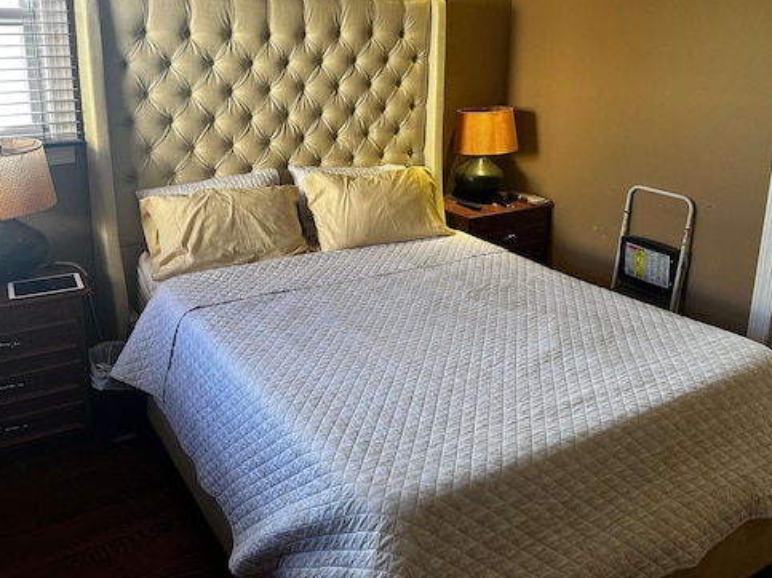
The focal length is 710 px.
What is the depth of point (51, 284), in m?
2.520
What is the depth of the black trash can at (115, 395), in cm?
262.5
